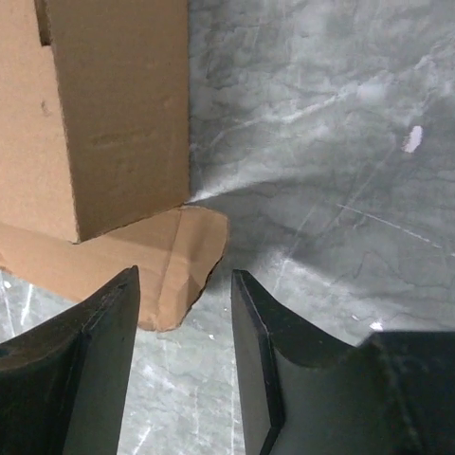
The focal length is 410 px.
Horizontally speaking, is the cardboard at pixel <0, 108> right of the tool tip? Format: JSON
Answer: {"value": false}
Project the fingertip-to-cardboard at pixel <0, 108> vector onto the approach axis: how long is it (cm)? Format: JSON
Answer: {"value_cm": 3.8}
